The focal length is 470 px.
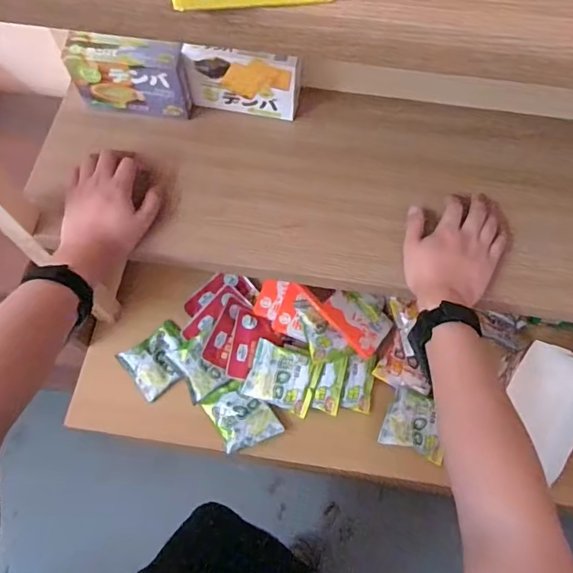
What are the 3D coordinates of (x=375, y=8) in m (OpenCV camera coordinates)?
(0.049, -0.153, 0.258)

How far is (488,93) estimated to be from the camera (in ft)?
2.281

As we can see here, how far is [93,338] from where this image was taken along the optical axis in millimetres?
883

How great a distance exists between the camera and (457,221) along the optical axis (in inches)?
22.14

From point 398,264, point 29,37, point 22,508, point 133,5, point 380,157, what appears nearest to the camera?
point 133,5

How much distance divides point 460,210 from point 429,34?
0.338m

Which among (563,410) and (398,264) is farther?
(563,410)

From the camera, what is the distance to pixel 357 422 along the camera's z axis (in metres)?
0.835

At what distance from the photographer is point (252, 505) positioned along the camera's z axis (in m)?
1.413

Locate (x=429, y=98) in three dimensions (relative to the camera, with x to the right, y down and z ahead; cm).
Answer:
(21.7, -28.6, 71.5)

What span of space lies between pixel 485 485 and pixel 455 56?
306mm

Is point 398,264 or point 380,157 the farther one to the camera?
point 380,157

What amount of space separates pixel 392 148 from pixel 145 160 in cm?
33.5

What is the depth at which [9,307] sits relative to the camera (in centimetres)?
43.0

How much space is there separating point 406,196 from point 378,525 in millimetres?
1158

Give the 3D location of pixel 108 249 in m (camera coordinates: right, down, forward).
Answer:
(-0.210, -0.044, 0.553)

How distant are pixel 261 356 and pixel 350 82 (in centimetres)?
47.7

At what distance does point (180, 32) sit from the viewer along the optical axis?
28.0 centimetres

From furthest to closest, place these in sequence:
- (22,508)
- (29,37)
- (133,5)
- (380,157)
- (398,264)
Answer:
(22,508), (29,37), (380,157), (398,264), (133,5)

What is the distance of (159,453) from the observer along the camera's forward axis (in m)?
1.258

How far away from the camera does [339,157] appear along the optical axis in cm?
67.2

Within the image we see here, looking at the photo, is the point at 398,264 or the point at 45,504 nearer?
the point at 398,264

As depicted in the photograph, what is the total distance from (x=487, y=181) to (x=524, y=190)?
4.9 centimetres
